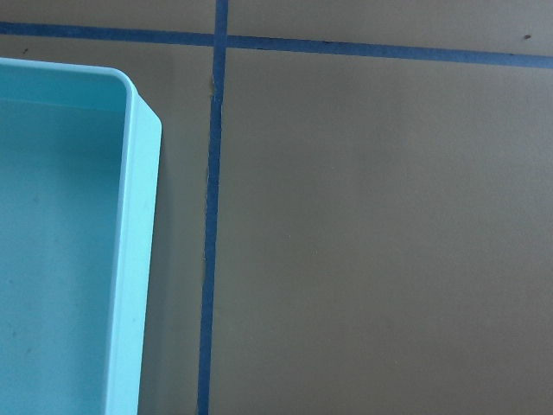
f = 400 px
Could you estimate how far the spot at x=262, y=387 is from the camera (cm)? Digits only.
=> 35.5
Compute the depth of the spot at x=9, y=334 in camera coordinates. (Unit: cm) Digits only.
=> 34.3
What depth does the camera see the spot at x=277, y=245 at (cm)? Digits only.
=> 35.0
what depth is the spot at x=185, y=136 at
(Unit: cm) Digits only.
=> 34.3
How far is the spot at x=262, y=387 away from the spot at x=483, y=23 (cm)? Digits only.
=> 37.4
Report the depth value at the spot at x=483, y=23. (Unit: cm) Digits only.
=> 34.6
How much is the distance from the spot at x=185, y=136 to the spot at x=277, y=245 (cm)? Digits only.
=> 12.3
